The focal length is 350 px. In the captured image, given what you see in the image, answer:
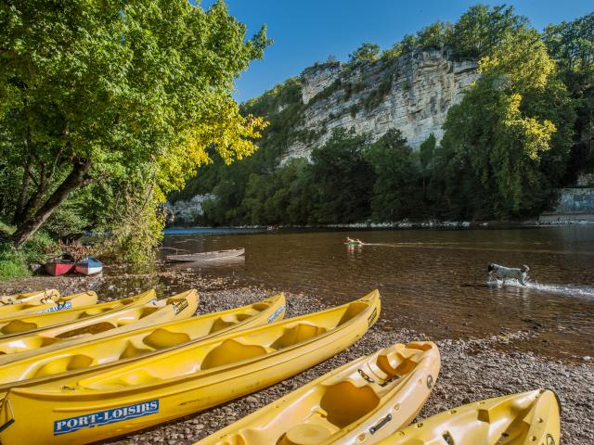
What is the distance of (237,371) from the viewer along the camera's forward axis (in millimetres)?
4148

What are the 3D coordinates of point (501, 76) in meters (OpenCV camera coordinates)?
(26.28, -18.77, 45.12)

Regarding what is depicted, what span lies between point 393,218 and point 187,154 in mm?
46341

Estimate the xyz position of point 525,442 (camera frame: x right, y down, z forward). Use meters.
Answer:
(1.84, 1.77, 2.82)

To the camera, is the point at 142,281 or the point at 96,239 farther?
the point at 96,239

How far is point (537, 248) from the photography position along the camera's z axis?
20312 mm

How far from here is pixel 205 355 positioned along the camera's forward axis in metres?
4.88

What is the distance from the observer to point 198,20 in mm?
13320

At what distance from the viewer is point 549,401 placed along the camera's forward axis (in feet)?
10.9

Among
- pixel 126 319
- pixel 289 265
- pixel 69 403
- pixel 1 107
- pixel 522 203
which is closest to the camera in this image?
pixel 69 403

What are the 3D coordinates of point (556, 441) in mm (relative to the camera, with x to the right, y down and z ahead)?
(2184, 1848, 2959)

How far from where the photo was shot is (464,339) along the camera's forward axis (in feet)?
22.4

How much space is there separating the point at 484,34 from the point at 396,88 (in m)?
20.1

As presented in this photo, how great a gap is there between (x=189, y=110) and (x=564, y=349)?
11.8 m

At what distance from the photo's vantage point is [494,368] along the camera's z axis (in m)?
5.43

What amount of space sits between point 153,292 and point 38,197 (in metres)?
8.64

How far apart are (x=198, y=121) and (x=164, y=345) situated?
995cm

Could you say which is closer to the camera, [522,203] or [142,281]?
[142,281]

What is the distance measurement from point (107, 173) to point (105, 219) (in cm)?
847

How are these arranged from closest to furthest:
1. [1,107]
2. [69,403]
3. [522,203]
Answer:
1. [69,403]
2. [1,107]
3. [522,203]

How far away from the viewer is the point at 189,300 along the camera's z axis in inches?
320

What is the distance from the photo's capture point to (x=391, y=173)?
2367 inches

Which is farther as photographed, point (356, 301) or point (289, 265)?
point (289, 265)
